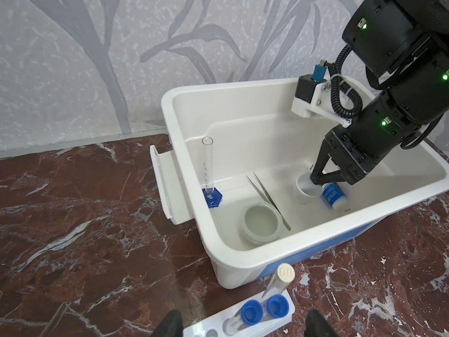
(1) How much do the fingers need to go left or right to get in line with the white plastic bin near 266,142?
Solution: 4.6 cm to the right.
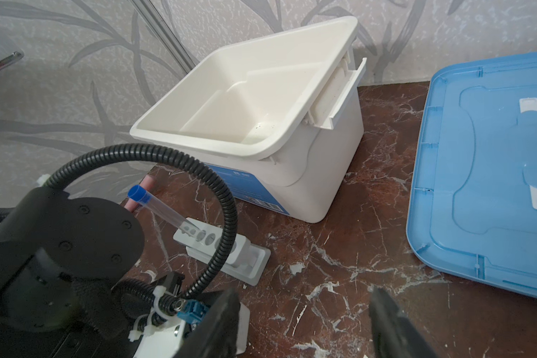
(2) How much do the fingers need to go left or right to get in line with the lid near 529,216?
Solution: 23.5 cm to the right.
